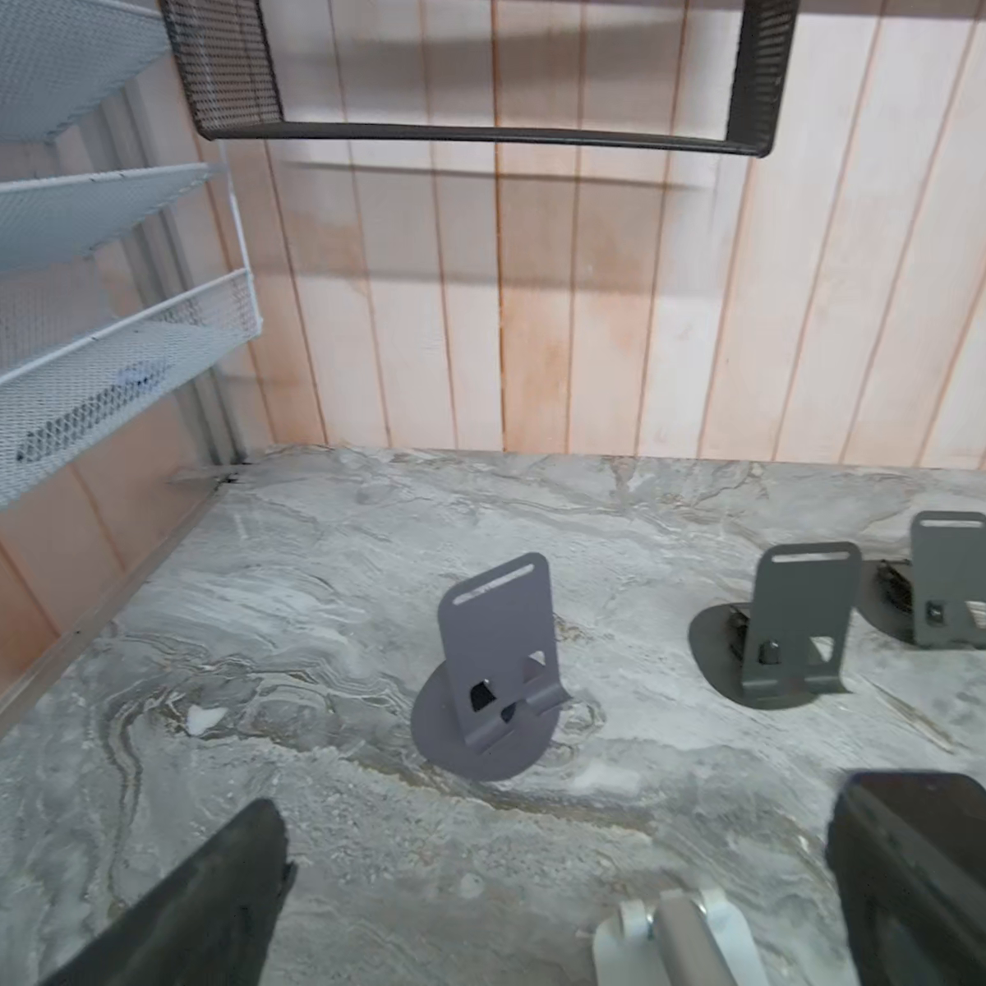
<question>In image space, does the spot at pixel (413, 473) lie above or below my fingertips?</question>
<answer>above</answer>
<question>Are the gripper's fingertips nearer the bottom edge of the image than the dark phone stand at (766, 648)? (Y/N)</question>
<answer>Y</answer>
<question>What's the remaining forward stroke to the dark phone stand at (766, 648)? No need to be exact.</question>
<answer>0.17 m</answer>
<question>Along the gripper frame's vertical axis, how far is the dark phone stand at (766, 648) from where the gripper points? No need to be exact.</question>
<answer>down 0.11 m</answer>
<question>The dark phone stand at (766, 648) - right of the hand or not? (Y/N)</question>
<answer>Y</answer>
